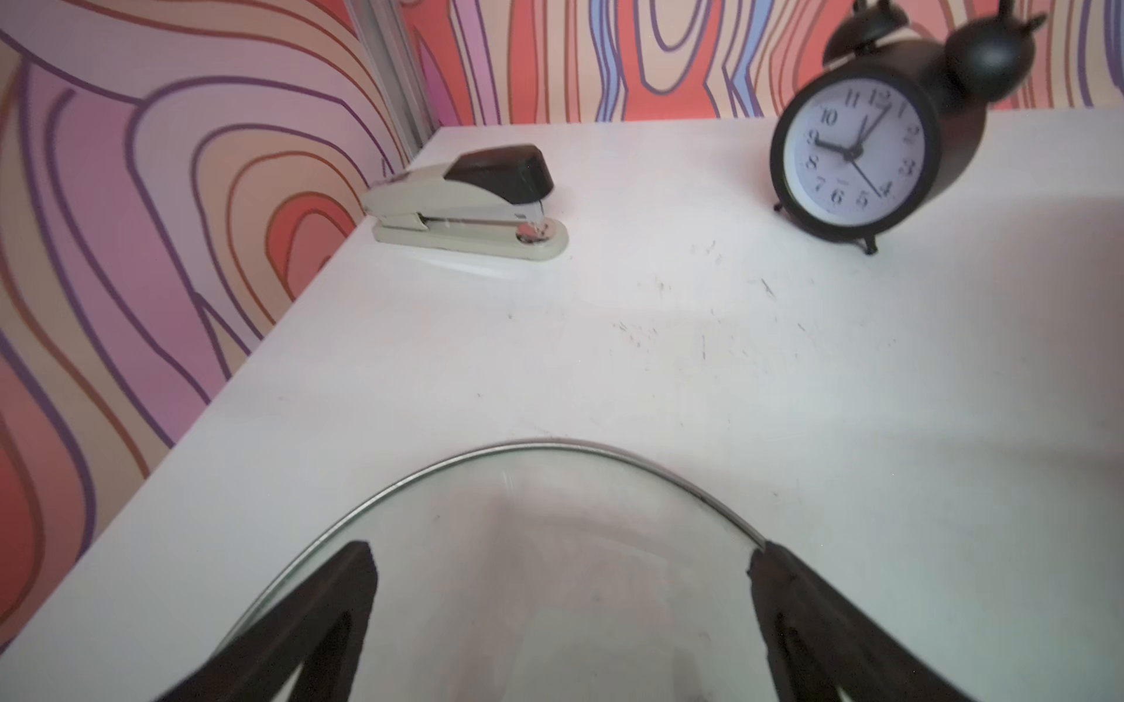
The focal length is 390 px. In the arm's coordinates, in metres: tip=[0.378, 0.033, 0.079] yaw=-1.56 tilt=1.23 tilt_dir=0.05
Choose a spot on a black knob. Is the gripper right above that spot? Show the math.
Black knob: pixel (989, 50)
Where the gripper would land: (584, 625)
Offset right in the picture ≈ 0.190 m
Offset up in the picture ≈ 0.176 m
Picture right, in the arm's axes = (cos(yaw), sin(yaw)) = (cos(-1.56), sin(-1.56)) = (0.011, -1.000)
Picture up, in the arm's axes = (-sin(yaw), cos(yaw)) = (1.000, 0.011)
Move = offset right × picture right + offset up × picture up = 0.190 × (0.011, -1.000) + 0.176 × (1.000, 0.011) = (0.178, -0.188) m
Target = tip + move = (0.378, 0.033) + (0.178, -0.188) = (0.556, -0.155) m
Length of the move = √(0.178² + (-0.188)²) = 0.259 m
Lined up (within 0.02 m)? 0.259 ≥ 0.02, so no
